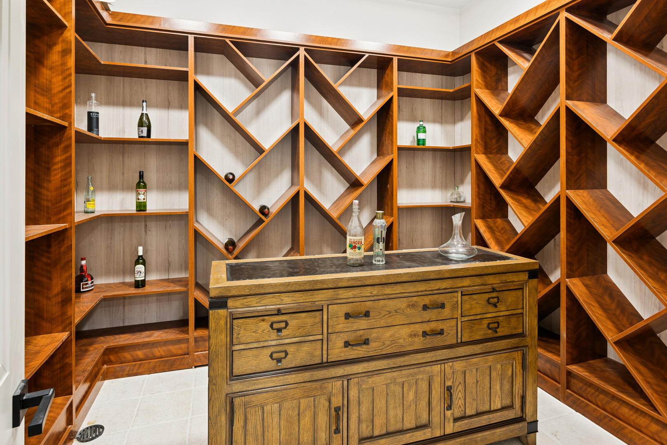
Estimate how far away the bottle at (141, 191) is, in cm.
247.0
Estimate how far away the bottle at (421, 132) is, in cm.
300.0
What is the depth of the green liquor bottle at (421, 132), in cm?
300.0
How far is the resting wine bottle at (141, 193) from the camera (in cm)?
247.0
